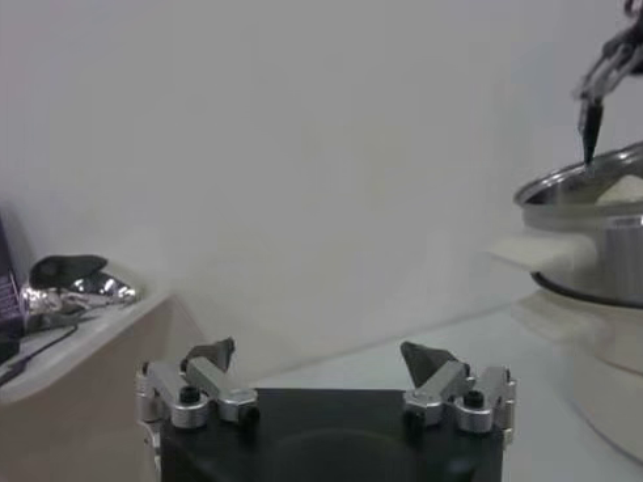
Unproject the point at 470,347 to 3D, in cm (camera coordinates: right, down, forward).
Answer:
(21.4, 15.4, 62.8)

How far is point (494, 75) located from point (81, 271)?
72.8cm

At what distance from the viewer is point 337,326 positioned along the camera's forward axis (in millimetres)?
746

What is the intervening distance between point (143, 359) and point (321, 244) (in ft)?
1.316

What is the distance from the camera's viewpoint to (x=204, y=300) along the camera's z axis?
2.485 ft

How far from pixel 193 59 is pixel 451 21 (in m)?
0.409

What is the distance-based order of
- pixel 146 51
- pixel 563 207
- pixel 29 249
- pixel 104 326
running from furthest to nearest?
pixel 29 249 > pixel 146 51 > pixel 104 326 > pixel 563 207

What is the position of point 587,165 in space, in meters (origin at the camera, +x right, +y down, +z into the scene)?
(0.284, -0.080, 0.471)

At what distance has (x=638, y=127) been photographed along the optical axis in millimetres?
661

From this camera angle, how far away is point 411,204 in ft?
2.311

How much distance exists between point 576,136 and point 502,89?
0.135m

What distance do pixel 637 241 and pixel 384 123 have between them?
1.503ft

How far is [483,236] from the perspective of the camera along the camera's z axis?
2.310 ft

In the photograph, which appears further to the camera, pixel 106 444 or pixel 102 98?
pixel 106 444

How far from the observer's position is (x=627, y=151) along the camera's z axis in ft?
1.541

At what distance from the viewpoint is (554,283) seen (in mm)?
366

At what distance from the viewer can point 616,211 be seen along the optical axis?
11.28 inches

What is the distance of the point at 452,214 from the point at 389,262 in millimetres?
127

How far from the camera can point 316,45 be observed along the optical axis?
67.7cm

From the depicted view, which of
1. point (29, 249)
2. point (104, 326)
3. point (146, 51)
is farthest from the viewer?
point (29, 249)

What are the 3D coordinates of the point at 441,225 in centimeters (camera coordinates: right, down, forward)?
(19.4, -2.4, 70.6)

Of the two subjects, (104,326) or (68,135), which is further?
(68,135)
